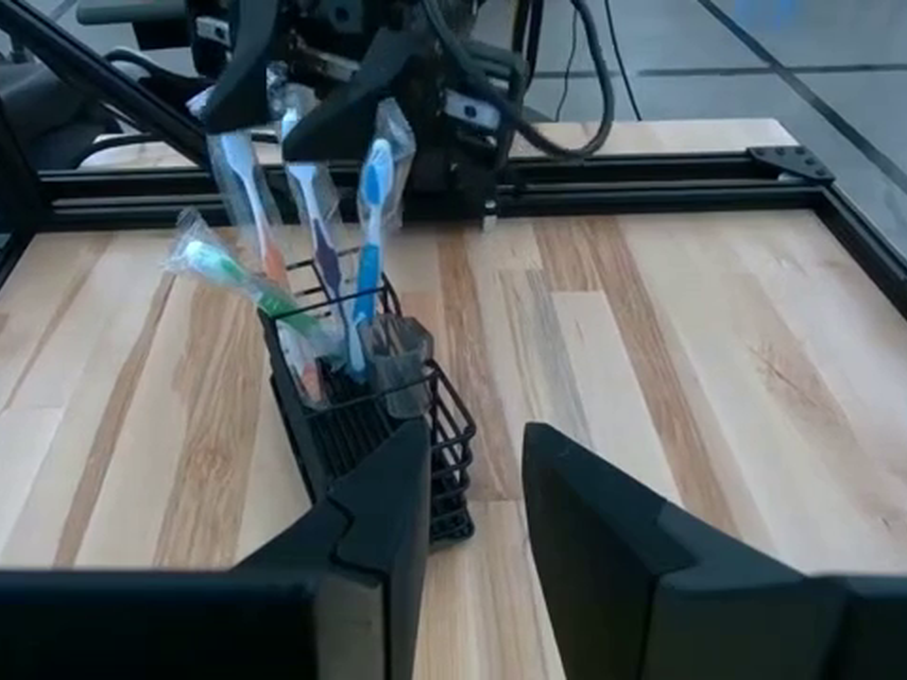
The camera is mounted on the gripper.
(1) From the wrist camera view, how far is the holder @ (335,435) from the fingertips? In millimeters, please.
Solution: Roughly 226mm.
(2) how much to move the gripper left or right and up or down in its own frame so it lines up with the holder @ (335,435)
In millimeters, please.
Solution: The in-plane displacement from the gripper axis to the holder @ (335,435) amounts to 55mm left and 106mm down.
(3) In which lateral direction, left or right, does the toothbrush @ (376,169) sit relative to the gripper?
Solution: Left, no doubt.
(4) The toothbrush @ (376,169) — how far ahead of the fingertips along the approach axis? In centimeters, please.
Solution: Roughly 19.2cm ahead of the tips.
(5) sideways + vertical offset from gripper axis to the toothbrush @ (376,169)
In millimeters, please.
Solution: It's 29mm left and 31mm up in the gripper's frame.
